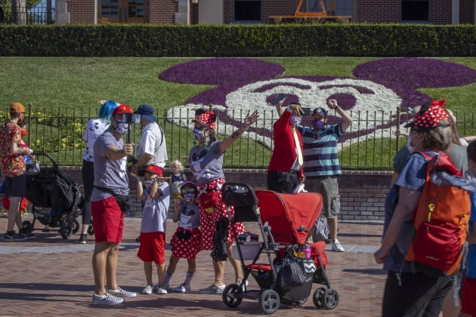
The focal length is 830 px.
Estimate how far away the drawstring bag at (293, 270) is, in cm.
725.4
